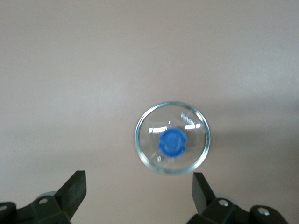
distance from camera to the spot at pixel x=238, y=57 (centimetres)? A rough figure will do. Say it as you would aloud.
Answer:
Forty centimetres
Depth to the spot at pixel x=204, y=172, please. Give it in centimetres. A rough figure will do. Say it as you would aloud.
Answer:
Forty-two centimetres
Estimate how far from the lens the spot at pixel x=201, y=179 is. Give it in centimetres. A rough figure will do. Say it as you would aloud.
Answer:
Fourteen centimetres
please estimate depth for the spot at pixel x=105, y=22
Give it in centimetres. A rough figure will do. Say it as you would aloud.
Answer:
Forty-two centimetres
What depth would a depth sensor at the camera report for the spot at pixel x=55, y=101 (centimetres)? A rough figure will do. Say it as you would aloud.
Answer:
Forty-four centimetres
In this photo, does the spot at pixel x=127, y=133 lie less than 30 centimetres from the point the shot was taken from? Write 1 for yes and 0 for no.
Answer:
0
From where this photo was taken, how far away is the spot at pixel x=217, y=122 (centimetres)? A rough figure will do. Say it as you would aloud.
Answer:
Forty-one centimetres
